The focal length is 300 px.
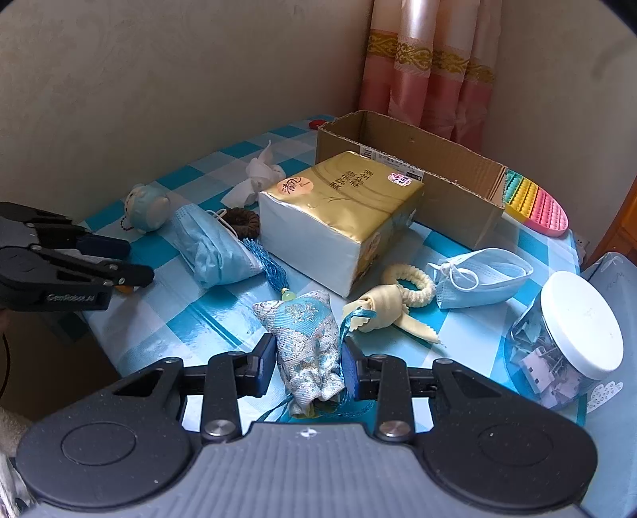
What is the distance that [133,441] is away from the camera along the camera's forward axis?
0.046m

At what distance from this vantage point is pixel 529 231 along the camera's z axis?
350 millimetres

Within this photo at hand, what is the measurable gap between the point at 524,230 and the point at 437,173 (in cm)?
15.8

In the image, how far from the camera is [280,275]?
0.237 m

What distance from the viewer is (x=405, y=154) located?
0.399 metres

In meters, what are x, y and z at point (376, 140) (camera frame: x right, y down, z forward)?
(0.102, -0.204, 0.412)

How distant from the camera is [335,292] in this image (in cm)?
23.4

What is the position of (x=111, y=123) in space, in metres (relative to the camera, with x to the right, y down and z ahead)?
(-0.232, -0.176, 0.256)

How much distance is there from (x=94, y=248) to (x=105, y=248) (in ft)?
0.036

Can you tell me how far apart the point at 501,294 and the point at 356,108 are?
651mm

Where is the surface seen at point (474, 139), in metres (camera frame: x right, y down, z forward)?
(0.603, -0.489, 0.878)

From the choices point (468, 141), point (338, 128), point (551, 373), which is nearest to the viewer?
point (551, 373)

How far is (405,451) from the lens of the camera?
0.049 meters

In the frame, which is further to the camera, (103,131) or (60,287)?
(103,131)

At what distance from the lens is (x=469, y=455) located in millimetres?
43

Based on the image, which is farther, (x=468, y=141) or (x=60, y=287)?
(x=468, y=141)

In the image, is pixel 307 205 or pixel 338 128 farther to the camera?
pixel 338 128

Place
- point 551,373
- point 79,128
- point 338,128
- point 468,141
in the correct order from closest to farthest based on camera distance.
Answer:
point 551,373 → point 79,128 → point 338,128 → point 468,141

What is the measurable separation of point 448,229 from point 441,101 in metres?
0.454

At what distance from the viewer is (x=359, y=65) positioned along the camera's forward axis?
585 millimetres

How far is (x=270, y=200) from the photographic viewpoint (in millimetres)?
224

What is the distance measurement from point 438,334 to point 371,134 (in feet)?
1.064

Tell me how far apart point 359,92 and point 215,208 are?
0.572 m
